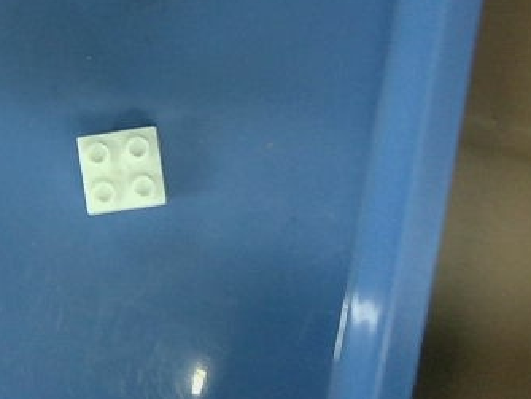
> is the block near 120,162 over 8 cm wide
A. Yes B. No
B. No
